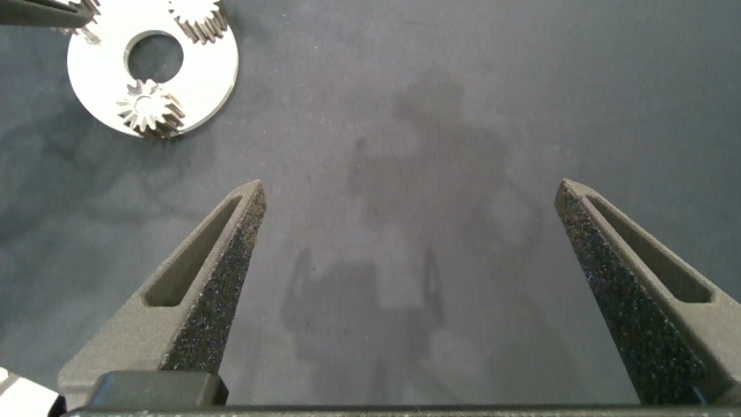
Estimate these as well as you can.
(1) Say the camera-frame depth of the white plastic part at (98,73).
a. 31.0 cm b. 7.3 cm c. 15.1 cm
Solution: a
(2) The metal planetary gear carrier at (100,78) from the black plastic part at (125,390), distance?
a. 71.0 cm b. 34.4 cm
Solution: b
